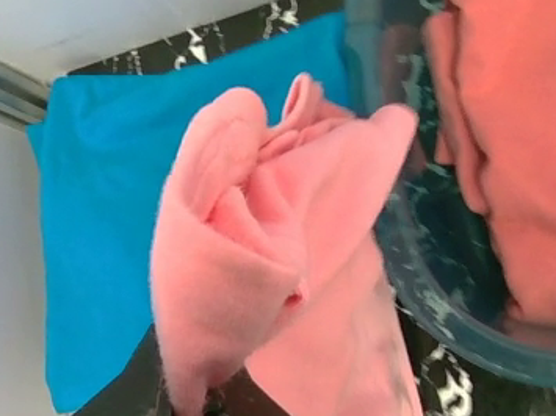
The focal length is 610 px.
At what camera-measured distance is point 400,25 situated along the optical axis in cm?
34.9

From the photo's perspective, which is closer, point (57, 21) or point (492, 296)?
point (492, 296)

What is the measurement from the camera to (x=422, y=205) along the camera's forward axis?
0.355 metres

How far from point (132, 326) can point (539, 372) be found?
238 mm

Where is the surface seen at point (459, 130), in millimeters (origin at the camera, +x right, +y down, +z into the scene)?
(91, -38, 327)

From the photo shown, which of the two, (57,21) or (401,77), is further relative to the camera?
(57,21)

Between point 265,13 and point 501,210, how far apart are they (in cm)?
20.4

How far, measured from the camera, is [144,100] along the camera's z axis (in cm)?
41.6

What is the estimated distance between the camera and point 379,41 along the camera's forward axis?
0.306 m

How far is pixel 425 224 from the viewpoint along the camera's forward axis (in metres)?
0.353

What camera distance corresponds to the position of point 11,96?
44.6 centimetres

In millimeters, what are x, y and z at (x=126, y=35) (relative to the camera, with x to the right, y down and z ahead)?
(-106, -120, 426)

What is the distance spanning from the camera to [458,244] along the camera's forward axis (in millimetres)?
348

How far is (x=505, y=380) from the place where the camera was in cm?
33.1

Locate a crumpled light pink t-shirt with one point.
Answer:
(271, 224)

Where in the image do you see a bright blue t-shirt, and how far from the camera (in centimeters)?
[99,232], 40.6 centimeters

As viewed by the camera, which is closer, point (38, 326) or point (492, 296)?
point (492, 296)

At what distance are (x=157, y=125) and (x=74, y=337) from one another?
0.504 feet

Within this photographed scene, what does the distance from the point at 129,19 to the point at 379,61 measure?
188 mm
